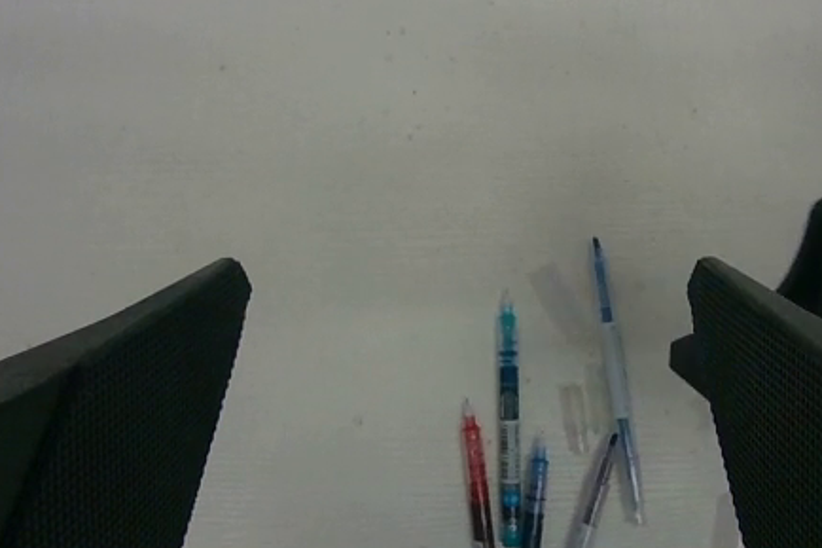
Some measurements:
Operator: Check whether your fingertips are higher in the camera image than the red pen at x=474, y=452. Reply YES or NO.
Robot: YES.
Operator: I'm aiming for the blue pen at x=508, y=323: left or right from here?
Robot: Right, judging by the image.
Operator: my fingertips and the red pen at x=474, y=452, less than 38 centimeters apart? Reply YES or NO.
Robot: YES
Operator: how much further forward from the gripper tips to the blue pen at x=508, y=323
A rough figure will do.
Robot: 12 centimeters from the fingertips.
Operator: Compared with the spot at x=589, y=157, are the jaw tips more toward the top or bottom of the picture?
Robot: The jaw tips are nearer the bottom of the picture than the spot at x=589, y=157.
